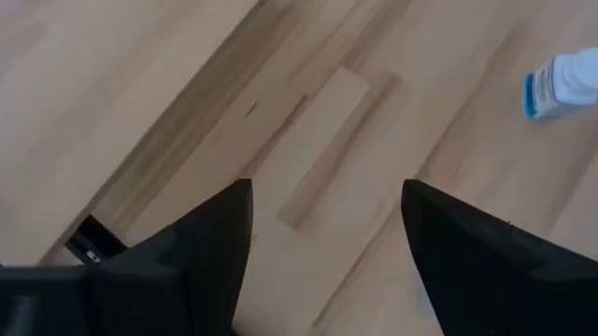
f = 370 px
how much do we shift the wrist sideways to center the fingers on the white bottle
Give it in centimeters. No need to be exact. Digits only. Use signs: + is right. Answer: 23
how much do we shift the wrist sideways to center the fingers on the white cap
Give it in centimeters. No need to be exact. Digits only. Count right as positive. Answer: 25
What forward distance along the gripper's pointing direction separates the fingertips from the white bottle? Give it in centimeters. No need to be exact. Digits only. Answer: 23
how much further does the gripper need to advance to be level with the white cap
Give it in centimeters. No need to be exact. Digits only. Answer: 22
